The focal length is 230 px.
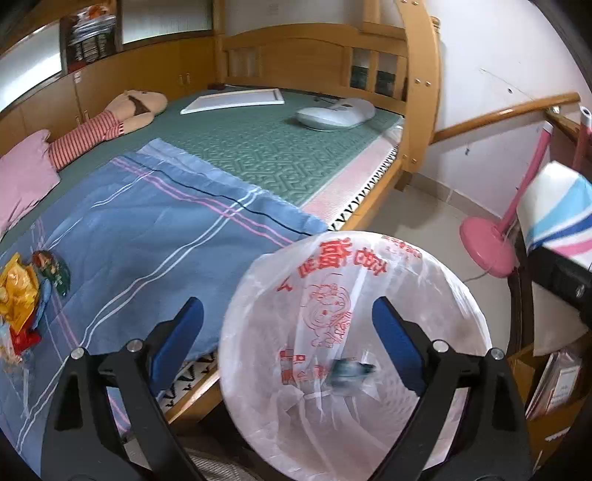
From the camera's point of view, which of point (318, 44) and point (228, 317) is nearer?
point (228, 317)

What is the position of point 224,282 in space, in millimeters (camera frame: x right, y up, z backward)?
(-79, -56, -276)

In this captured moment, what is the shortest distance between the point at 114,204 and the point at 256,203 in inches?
12.79

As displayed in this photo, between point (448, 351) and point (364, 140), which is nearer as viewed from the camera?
point (448, 351)

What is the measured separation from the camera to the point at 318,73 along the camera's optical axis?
3.270 ft

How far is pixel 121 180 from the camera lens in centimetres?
45.9

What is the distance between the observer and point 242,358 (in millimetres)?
167

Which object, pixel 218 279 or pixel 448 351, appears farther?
pixel 218 279

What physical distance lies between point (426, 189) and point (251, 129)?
1.00 m

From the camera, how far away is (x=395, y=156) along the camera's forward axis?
23.71 inches

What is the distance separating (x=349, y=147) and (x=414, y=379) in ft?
1.98

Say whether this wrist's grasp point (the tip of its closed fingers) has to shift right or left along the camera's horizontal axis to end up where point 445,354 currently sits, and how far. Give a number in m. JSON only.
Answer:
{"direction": "right", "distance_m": 0.059}

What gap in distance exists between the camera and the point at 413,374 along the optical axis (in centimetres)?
6.5

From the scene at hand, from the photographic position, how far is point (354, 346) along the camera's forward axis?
12.84 inches

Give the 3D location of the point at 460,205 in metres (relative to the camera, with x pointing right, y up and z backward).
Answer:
(0.973, 0.181, -1.000)

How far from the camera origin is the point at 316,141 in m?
0.59

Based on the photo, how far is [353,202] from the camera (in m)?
0.42

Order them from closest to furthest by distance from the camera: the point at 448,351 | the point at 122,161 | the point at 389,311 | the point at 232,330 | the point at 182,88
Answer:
the point at 448,351 < the point at 389,311 < the point at 232,330 < the point at 122,161 < the point at 182,88

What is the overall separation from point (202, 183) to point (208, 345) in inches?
12.62

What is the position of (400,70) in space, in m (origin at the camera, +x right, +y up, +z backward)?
(0.521, 0.768, -0.736)

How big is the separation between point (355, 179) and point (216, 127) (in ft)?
1.69

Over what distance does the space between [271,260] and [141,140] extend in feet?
2.58

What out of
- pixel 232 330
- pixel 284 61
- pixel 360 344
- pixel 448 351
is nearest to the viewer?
pixel 448 351

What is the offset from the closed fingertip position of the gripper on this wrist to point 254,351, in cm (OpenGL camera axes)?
(-3.3, -7.9, -7.6)

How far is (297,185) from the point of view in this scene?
43.2 centimetres

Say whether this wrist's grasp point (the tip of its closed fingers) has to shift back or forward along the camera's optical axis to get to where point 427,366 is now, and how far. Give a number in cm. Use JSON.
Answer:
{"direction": "back", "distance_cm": 7.0}

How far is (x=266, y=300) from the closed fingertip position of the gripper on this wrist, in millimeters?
102
